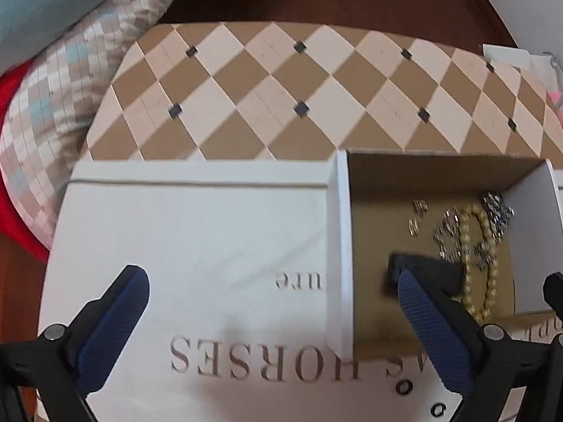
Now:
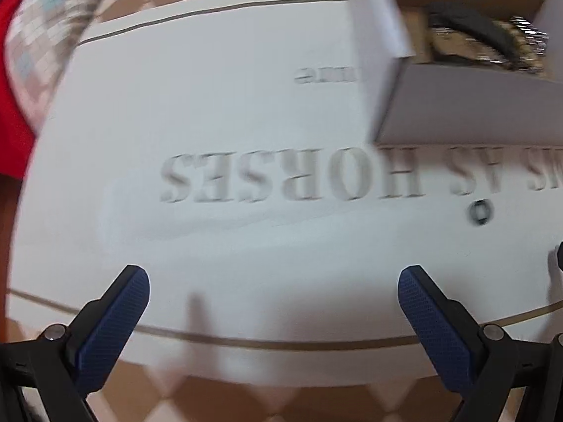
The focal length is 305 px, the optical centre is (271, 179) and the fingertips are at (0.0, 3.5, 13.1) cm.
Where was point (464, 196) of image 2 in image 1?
[393, 378]
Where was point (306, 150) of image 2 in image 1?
[276, 347]
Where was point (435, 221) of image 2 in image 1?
[367, 395]
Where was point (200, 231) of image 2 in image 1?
[199, 392]
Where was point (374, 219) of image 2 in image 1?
[322, 394]
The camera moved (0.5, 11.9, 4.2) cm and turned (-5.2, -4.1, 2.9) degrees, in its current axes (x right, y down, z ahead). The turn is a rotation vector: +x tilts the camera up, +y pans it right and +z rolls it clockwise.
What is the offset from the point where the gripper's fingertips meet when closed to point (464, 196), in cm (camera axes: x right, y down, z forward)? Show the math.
In image 1: (393, 378)
Lens distortion: too large to triangulate
Estimated depth ≈ 14.4 cm
Right of the camera ≈ 10.7 cm
Down from the camera ≈ 1.0 cm
Offset = (right, down, depth) - fingertips = (10.7, 1.0, 14.4) - (0.0, 3.5, 13.1) = (10.7, -2.5, 1.3) cm
Is that point where the fingertips would close? no
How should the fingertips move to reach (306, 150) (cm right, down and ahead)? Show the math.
In image 1: (276, 347)
Lens distortion: too large to triangulate
Estimated depth ≈ 16.5 cm
Right of the camera = (x - centre x) × depth / focal length = (306 - 271) × 16.5 / 305 = 1.9 cm
Down from the camera = (y - centre y) × depth / focal length = (150 - 179) × 16.5 / 305 = -1.6 cm
Offset = (right, down, depth) - fingertips = (1.9, -1.6, 16.5) - (0.0, 3.5, 13.1) = (1.9, -5.1, 3.4) cm
Is that point where the fingertips would close? no
